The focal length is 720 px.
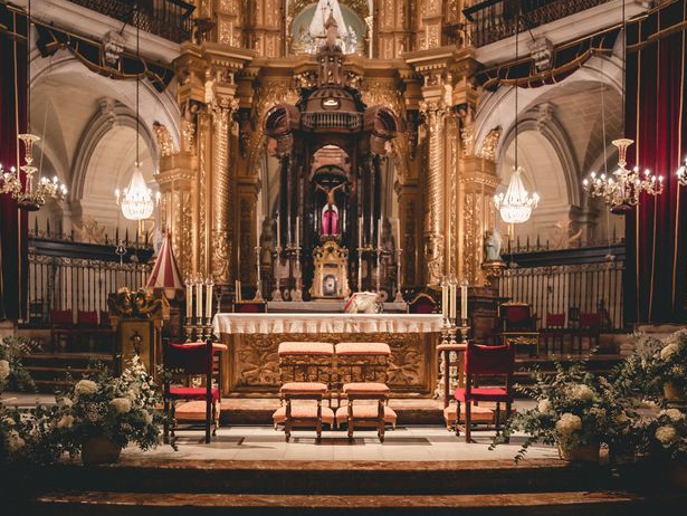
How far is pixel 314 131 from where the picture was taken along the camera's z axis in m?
11.3

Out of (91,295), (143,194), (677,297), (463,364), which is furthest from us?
(91,295)

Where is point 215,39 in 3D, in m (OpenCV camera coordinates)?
(-2.18, -3.71, 12.31)

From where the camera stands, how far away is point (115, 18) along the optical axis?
11516 mm

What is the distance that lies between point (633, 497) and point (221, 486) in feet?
9.31

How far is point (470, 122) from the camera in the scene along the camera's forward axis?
12388mm

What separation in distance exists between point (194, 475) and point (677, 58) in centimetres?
840

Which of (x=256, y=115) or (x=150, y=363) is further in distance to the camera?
(x=256, y=115)

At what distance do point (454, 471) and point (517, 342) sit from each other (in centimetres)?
642

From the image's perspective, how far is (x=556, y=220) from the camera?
1681 cm

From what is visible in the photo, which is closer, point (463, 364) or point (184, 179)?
point (463, 364)

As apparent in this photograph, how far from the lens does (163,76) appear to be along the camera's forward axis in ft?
40.8

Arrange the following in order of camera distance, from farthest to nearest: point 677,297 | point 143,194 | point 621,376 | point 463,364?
point 143,194
point 677,297
point 463,364
point 621,376

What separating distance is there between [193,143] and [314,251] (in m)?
2.97

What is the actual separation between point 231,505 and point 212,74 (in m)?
8.89

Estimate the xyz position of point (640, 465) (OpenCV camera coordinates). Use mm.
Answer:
(2155, 1503, 5274)

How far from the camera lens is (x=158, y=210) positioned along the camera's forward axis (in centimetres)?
1439

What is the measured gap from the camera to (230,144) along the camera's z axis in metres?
12.5

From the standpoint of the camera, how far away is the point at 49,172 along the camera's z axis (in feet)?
53.5

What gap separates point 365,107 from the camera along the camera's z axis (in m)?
11.8

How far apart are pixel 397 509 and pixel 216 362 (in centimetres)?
326

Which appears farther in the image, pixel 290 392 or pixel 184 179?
pixel 184 179

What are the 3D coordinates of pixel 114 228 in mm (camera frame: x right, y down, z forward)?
(-5301, -685, 16751)
